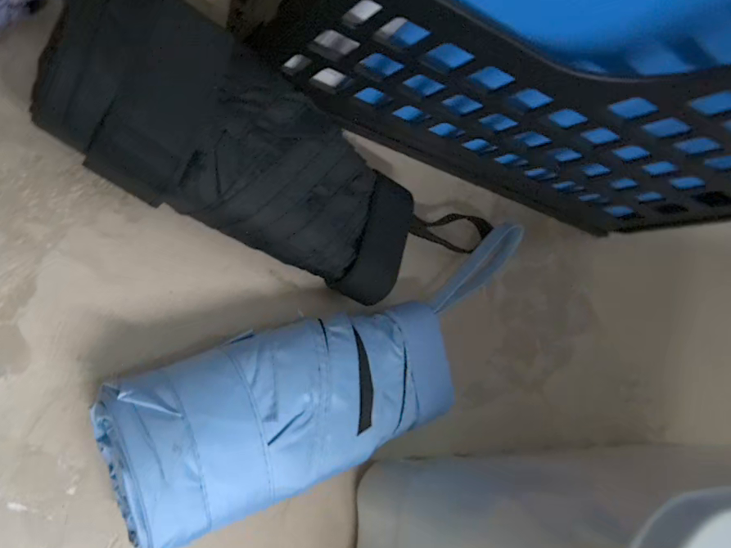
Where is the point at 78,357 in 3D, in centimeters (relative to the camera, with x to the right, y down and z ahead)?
(-11.0, 2.9, 19.0)

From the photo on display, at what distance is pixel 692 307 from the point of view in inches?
17.25

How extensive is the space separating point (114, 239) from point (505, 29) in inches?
5.91

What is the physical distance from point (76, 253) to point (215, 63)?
8.2cm

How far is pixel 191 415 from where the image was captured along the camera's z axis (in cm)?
17.7

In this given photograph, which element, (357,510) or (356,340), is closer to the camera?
(356,340)

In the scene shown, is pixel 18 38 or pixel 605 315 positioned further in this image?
pixel 605 315

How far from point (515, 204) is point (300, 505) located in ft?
0.635

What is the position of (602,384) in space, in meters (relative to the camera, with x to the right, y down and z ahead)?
(0.139, 0.067, 0.380)

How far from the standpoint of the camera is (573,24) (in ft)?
0.724

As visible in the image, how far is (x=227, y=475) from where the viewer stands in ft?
0.603

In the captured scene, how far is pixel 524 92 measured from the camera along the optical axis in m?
0.238

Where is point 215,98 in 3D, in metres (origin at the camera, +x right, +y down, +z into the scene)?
(-0.053, -0.057, 0.190)

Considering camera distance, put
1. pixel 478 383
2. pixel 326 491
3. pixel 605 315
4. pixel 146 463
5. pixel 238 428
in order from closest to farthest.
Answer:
1. pixel 146 463
2. pixel 238 428
3. pixel 326 491
4. pixel 478 383
5. pixel 605 315

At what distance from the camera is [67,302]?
18.9cm

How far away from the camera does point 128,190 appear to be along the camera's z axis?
186 millimetres

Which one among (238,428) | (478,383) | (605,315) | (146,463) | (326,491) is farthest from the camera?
(605,315)

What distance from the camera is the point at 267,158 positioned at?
20.2cm

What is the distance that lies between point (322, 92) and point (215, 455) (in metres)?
0.145

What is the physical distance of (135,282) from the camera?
0.673 ft

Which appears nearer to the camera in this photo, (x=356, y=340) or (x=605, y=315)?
(x=356, y=340)

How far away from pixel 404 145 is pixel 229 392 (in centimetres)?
14.6

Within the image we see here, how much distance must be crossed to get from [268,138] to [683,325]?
34.2 centimetres
